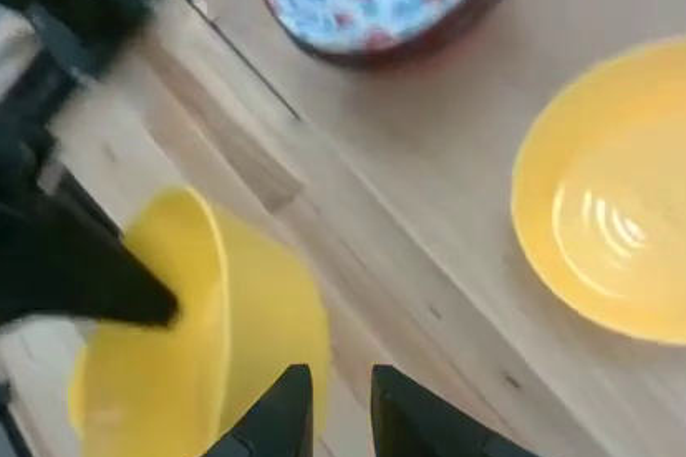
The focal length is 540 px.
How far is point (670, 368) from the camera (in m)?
0.239
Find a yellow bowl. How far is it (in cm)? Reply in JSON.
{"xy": [663, 194], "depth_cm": 22.9}
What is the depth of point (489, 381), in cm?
40.5
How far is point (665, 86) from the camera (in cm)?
21.8
